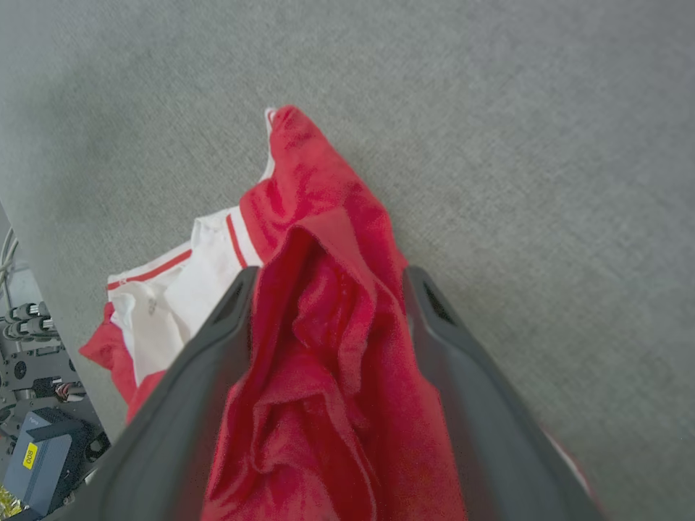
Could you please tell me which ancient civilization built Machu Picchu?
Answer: The Inca civilization.
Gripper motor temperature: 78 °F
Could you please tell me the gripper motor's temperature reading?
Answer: The gripper motor's temperature reads 78 °F.
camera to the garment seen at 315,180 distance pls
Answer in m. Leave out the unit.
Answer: 0.133
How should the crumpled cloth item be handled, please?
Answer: Grip a fold of it gently and lift slowly so that it doesn't snag or slip.
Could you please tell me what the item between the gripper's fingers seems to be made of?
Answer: It seems to be made of soft fabric.
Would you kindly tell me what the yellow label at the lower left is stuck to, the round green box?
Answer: It's on a boxy blue-grey device, not a round green one.
